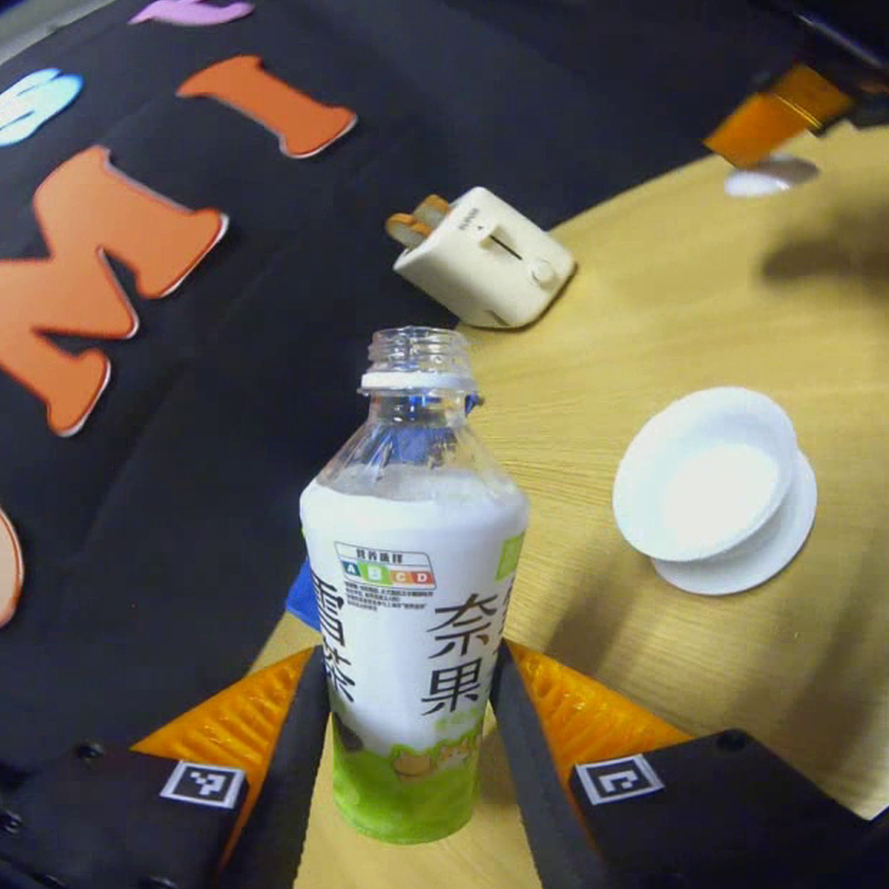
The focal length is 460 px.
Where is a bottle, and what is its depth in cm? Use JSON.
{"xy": [411, 503], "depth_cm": 9.5}
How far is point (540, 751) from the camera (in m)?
0.08
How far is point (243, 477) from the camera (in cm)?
60.7
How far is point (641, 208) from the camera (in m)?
0.43
